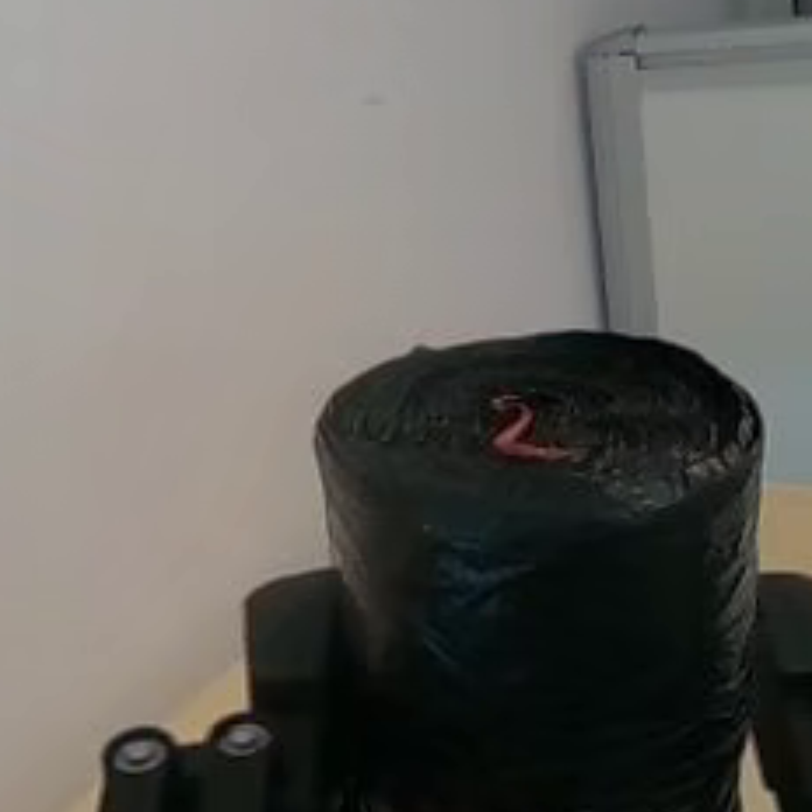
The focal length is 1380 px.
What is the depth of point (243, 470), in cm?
54.0
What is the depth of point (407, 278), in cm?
62.0
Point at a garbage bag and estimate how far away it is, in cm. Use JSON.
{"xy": [537, 568], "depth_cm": 13.7}
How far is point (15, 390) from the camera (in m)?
0.436
